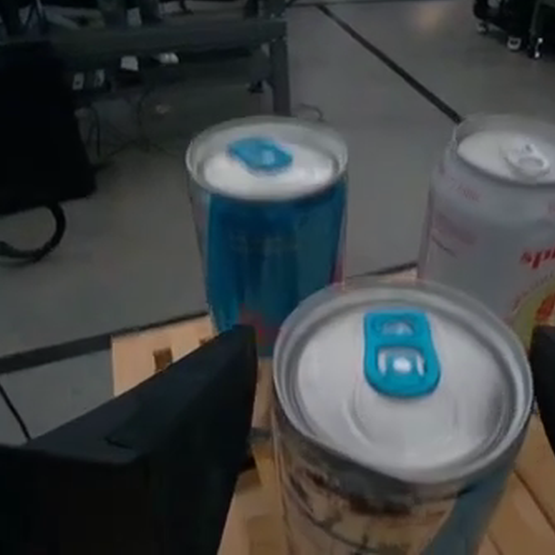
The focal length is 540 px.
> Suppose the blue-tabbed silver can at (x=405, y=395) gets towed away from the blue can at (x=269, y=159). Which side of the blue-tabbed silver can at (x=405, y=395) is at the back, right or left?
left
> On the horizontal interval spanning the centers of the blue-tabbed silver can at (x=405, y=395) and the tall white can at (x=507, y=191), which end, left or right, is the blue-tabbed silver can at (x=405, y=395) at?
left
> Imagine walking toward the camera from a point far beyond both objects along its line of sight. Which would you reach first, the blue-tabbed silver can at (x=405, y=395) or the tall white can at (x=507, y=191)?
the tall white can
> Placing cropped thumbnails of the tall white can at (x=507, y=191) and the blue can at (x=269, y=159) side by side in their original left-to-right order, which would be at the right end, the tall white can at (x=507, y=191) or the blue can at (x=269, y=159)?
the tall white can
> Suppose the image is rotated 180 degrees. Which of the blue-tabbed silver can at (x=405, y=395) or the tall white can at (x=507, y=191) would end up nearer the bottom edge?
the tall white can
